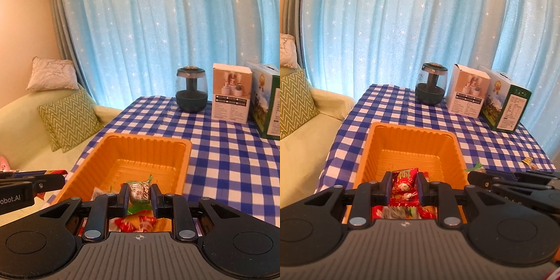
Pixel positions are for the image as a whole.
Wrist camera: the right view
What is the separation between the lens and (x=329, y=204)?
0.217 feet

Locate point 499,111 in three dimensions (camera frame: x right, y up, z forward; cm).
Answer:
(30.7, 10.5, 55.5)

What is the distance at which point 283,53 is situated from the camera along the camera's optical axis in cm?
67.7

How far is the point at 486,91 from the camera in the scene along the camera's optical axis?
58.7cm

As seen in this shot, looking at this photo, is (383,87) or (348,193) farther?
(383,87)

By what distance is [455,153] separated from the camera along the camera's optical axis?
368mm

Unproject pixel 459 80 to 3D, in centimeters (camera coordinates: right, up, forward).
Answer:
(15.3, 22.4, 56.8)

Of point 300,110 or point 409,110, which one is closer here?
point 409,110

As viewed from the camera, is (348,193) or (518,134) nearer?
(348,193)

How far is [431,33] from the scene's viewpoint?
2.371ft

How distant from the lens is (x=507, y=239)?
0.05 m

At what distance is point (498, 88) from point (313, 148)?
963mm

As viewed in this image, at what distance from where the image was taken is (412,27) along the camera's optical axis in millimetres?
722

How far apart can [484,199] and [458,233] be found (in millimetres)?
39

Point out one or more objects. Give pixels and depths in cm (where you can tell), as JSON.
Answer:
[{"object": "white box", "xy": [468, 93], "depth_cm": 59.4}, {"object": "orange tray", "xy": [375, 138], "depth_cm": 36.1}, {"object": "small yellow sweet", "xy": [528, 160], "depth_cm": 48.4}, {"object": "green box", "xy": [506, 103], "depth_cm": 53.0}, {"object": "red packet", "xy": [404, 185]}, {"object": "sofa", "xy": [291, 151], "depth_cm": 69.5}]

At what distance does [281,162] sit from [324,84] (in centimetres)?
74.0

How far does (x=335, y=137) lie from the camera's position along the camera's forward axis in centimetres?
39.7

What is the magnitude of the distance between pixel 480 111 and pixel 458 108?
10.0 cm
